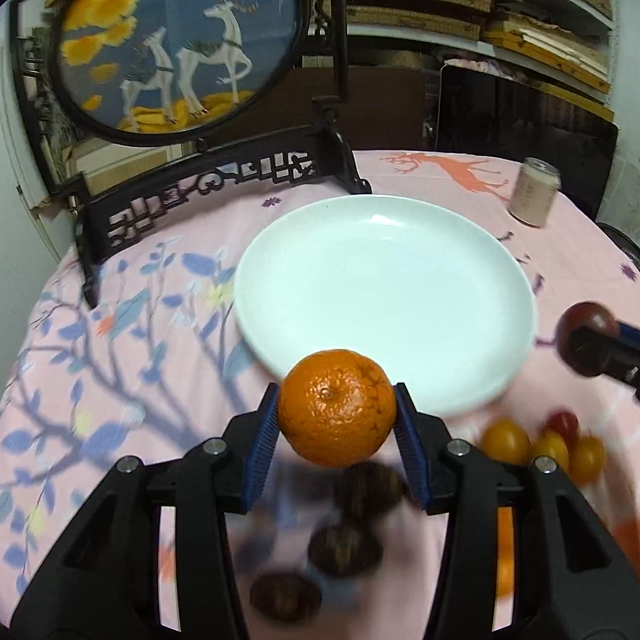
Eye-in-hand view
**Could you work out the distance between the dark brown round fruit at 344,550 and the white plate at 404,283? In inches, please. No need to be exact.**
around 9 inches

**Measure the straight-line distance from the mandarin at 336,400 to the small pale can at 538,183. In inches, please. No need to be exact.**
around 16 inches

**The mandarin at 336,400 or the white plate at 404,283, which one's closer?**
the mandarin

